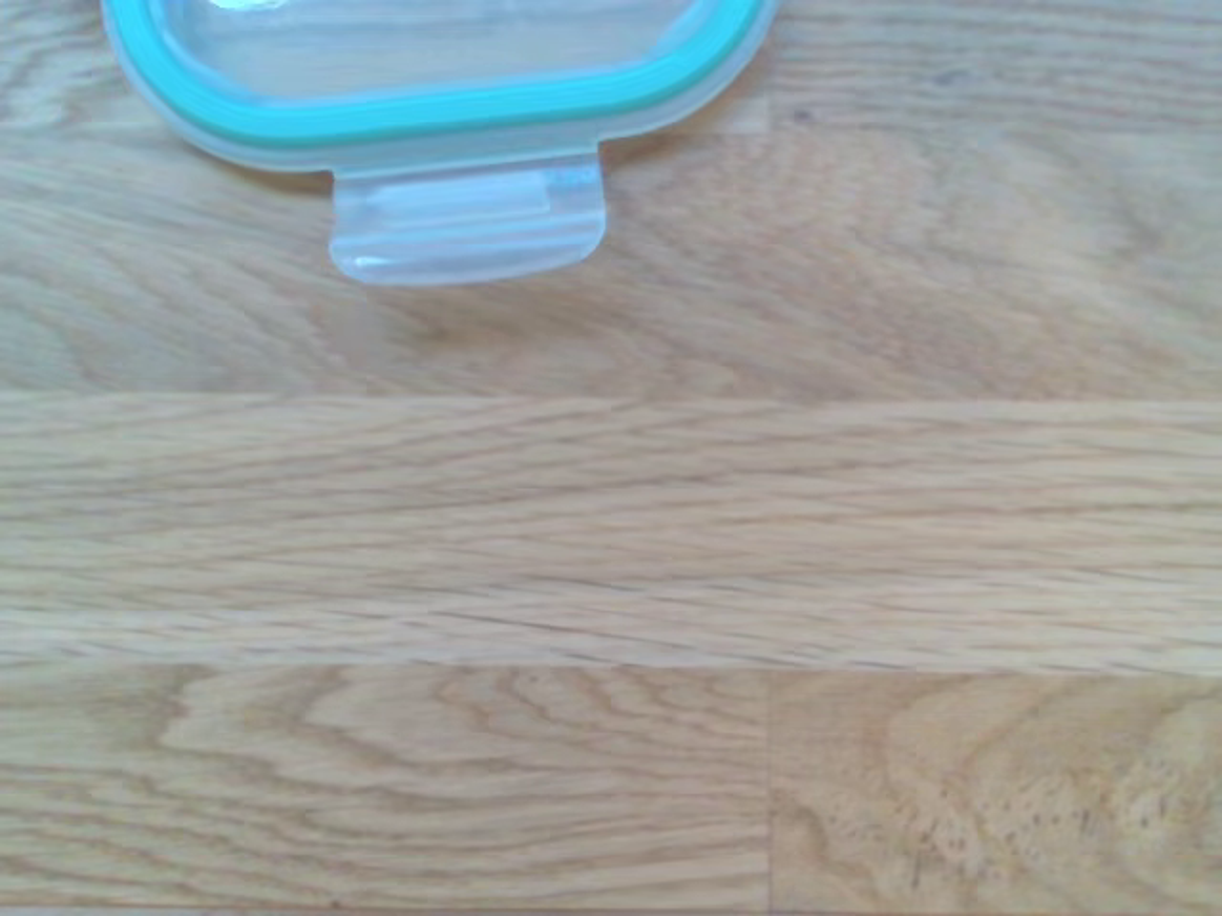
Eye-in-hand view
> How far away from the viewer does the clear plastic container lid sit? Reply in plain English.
Looks like 211 mm.
